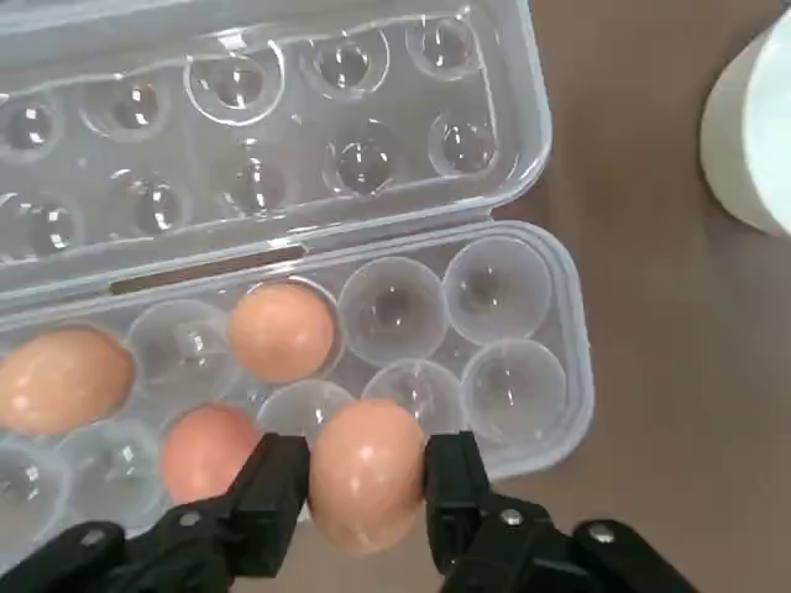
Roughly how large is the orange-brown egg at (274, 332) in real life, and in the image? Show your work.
True size ~ 4.3 cm
Endpoints: (229, 332), (334, 332)
Apparent size = 334 - 229 = 105 px
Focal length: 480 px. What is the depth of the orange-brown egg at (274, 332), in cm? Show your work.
Depth = focal length * true size / apparent size = 480 * 4.3 / 105 = 19.7 cm
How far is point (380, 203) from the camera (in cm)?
21.1
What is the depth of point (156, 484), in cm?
22.0
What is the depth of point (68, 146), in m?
0.207
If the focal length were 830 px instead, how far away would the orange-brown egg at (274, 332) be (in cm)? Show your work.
Depth = focal length * true size / apparent size = 830 * 4.3 / 105 = 34.0 cm
